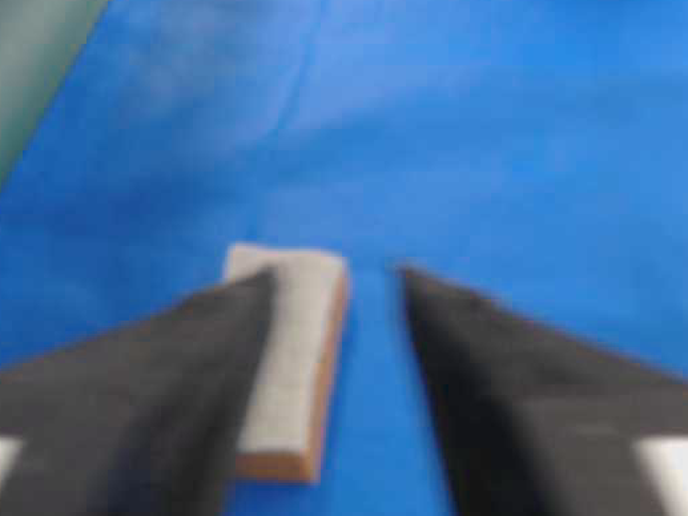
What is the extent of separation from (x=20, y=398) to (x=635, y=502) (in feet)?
0.267

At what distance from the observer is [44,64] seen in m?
0.514

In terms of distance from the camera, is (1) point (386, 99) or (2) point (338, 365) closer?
(2) point (338, 365)

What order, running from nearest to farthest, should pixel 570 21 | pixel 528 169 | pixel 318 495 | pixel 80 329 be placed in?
1. pixel 80 329
2. pixel 318 495
3. pixel 528 169
4. pixel 570 21

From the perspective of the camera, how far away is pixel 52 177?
19.24 inches

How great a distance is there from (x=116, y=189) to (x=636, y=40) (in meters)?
0.323

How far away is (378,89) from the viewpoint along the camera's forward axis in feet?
1.692

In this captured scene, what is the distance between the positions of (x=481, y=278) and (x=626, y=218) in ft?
0.269

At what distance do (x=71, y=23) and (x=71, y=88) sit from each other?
0.137ft

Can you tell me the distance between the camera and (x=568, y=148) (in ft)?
1.530

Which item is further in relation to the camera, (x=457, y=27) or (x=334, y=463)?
(x=457, y=27)

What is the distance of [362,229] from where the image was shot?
0.447 meters

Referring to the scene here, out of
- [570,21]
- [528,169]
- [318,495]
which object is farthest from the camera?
[570,21]

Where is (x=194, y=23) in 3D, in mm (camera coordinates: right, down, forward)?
(-103, -162, 579)

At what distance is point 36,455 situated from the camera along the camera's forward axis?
12.2 centimetres

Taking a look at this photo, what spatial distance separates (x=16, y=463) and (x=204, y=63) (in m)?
0.466

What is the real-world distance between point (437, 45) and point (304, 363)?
270mm

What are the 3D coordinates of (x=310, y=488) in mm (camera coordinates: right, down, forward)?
(-14, 97, 356)

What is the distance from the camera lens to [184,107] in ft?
1.713

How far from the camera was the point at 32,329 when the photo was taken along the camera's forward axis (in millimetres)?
119

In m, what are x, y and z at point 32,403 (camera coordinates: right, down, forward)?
(-0.040, 0.019, 0.108)

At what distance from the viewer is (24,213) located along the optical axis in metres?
0.471

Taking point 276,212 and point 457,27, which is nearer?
point 276,212
